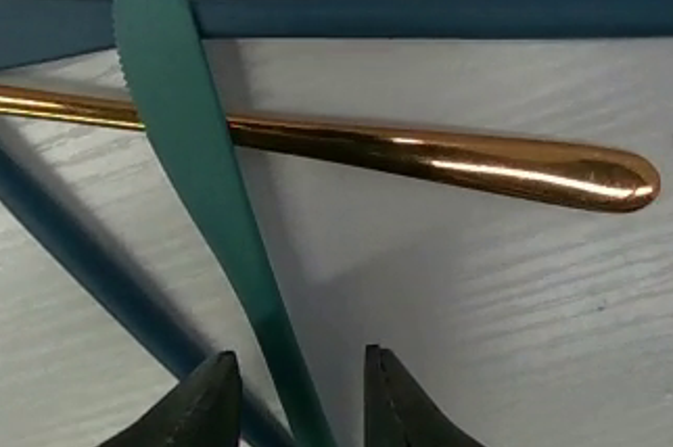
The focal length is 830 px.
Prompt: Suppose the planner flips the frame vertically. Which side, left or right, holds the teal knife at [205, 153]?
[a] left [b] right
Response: [a]

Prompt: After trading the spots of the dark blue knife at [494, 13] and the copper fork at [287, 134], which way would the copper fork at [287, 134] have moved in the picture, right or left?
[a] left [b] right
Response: [b]

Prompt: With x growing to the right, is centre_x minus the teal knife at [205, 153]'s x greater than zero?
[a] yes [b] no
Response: [a]

